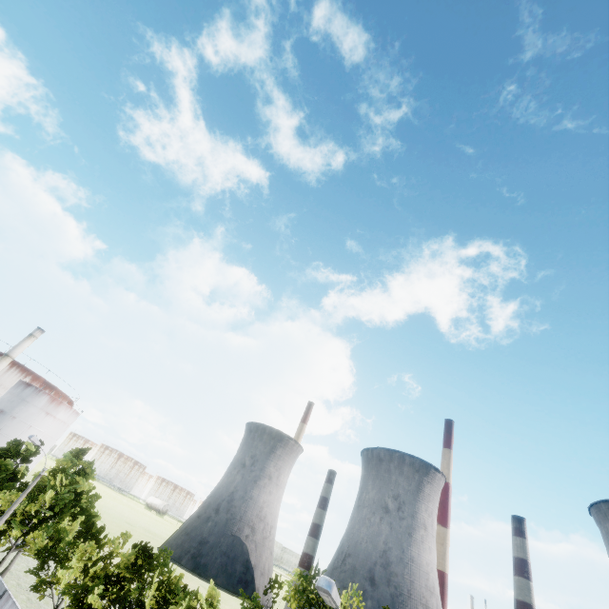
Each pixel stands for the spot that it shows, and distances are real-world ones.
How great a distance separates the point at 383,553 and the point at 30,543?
73.0m

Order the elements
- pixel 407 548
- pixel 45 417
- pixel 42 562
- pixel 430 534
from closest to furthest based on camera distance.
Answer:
pixel 42 562 → pixel 45 417 → pixel 407 548 → pixel 430 534

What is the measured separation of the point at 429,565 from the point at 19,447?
84.7 meters

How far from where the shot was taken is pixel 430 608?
6512 centimetres

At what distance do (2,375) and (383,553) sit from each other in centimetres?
10534

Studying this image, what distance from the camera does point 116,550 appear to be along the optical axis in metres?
21.6

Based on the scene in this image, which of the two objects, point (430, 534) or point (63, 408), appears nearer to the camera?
point (63, 408)

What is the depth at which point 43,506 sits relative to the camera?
23719 millimetres

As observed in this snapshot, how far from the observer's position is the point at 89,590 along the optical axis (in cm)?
1878

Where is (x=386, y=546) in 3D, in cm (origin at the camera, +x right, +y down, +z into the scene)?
(1929, 5677, 7138)

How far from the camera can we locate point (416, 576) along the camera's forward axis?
6794 centimetres

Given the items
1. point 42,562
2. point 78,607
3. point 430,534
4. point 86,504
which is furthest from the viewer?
point 430,534

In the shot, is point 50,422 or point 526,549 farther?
point 526,549

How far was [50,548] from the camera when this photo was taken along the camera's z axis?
21.0m

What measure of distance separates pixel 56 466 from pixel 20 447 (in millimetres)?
11911

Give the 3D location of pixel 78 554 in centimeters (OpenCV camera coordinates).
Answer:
(-1487, 1643, 2003)

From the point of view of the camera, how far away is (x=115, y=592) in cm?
1667

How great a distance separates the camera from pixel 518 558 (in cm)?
6831

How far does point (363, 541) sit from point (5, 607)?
77.1m

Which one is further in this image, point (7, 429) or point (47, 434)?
point (47, 434)

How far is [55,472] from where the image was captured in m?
25.1

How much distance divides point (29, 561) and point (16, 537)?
19.3m

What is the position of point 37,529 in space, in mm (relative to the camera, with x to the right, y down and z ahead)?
(-19832, 16721, 22625)
